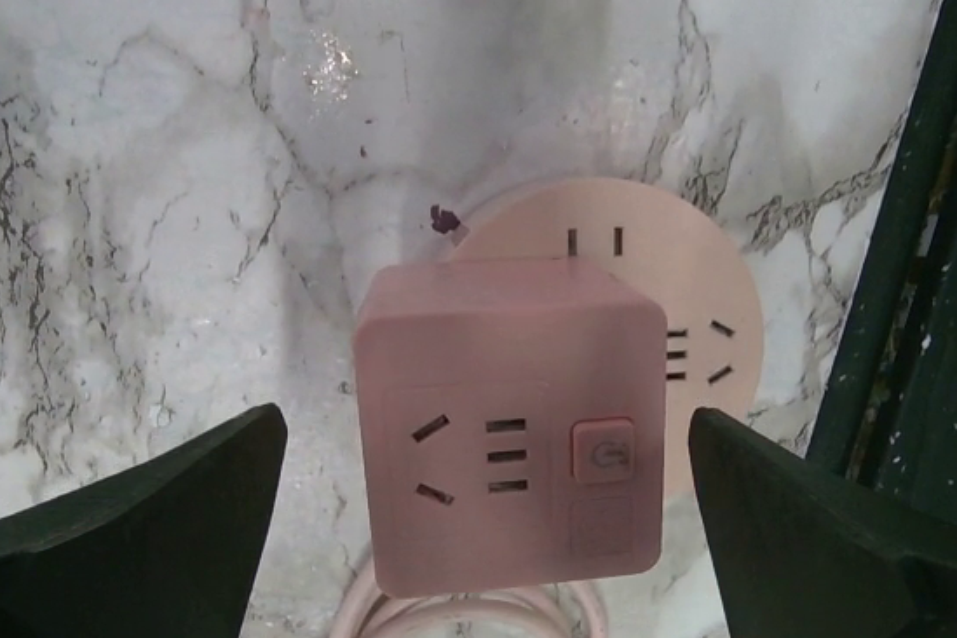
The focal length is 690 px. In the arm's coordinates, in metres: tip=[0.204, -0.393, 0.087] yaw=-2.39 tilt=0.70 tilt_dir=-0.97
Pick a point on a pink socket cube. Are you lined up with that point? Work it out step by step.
Pink socket cube: at (476, 363)
Spot straight below the gripper: (485, 422)
Offset right in the image ≈ -0.003 m
Offset up in the image ≈ 0.018 m
Image right, in the arm's axes = (cos(yaw), sin(yaw)) = (cos(-2.39), sin(-2.39)) = (-0.731, -0.683)
Image up, in the arm's axes = (-sin(yaw), cos(yaw)) = (0.683, -0.731)
Move = offset right · image right + offset up · image up = -0.003 · (-0.731, -0.683) + 0.018 · (0.683, -0.731) = (0.014, -0.011) m
Goal = tip + move = (0.204, -0.393) + (0.014, -0.011) = (0.218, -0.404) m
Distance to move = √(0.014² + (-0.011)²) = 0.018 m
Lined up (within 0.02 m)? 0.018 < 0.02, so yes
